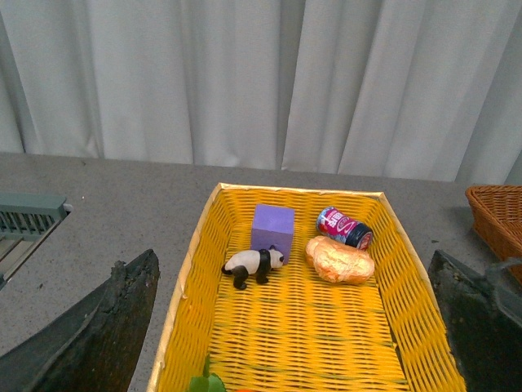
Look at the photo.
Q: which way does the golden-brown bread roll move in the image to get to the yellow tray at pixel (298, 332), up or down?
A) down
B) up
A: A)
Q: The basket at pixel (506, 240) remains still. In the picture, must the yellow tray at pixel (298, 332) travel down or up to get to it?
A) up
B) down
A: A)
Q: Going by the photo, to move the basket at pixel (506, 240) to where the yellow tray at pixel (298, 332) is, would you go right or left?
A) left
B) right
A: A)
Q: Pretend the robot grabs the golden-brown bread roll and brings it to the basket at pixel (506, 240). Does the gripper carry it left or right in the frame?
A) right
B) left
A: A)
Q: Does the golden-brown bread roll have a width smaller than 2.2 cm?
A) No
B) Yes
A: A)
